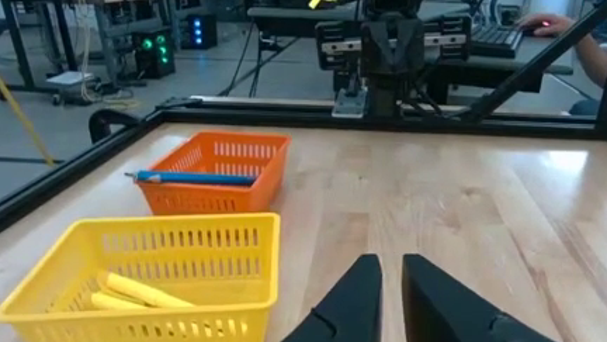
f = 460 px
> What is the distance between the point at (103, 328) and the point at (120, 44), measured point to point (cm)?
That's roughly 491.3 cm.
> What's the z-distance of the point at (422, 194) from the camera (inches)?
It's roughly 20.2 in from the lens.
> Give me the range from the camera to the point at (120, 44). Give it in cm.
I'd say 470.2 cm.
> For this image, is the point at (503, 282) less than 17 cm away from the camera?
No.
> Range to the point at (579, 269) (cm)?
Close to 36.7 cm.
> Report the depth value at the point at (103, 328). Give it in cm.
The camera is 26.6 cm from the point at (103, 328).
